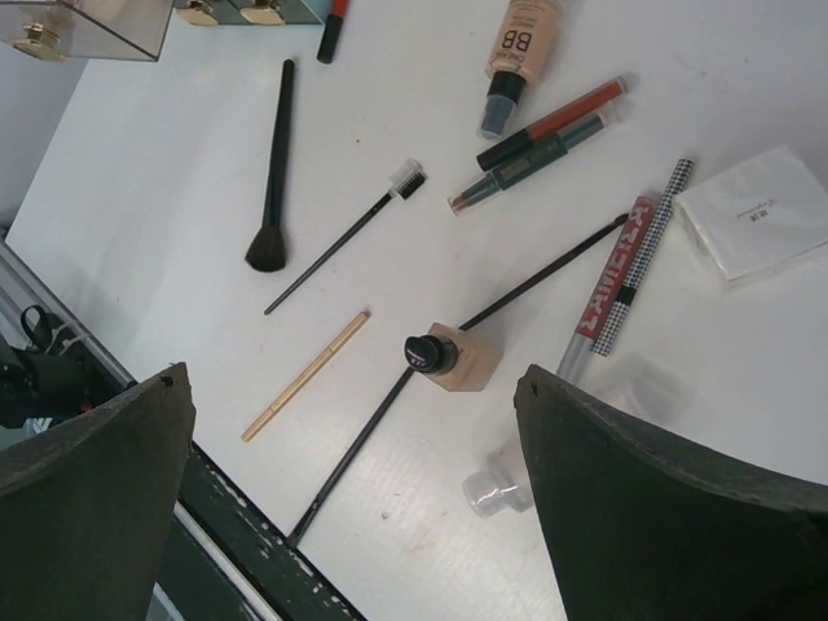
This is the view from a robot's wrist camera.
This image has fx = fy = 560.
Prompt: To push the foundation bottle seen at (x=532, y=25) toward the gripper, which side of it should your hand go on, right or left, as seen from the camera?
Response: Right.

Prompt: Which way should I slide the picture under the crop box to centre the small white box seen at (x=761, y=216), right or left?
Response: Left.

